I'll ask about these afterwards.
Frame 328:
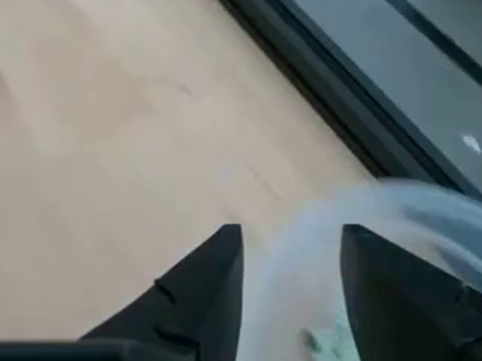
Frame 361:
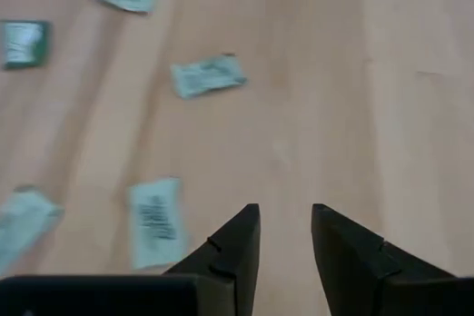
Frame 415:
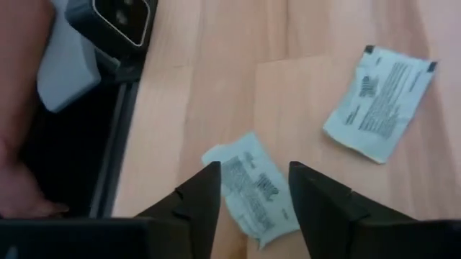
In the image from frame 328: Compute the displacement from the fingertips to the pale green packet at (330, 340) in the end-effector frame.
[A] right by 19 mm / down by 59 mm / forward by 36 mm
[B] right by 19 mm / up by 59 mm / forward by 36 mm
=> A
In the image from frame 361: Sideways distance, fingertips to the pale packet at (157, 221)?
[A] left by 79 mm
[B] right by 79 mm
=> A
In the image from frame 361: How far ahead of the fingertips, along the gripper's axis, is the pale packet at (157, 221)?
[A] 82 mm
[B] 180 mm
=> A
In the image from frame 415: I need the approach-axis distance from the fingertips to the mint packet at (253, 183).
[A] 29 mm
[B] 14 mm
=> B
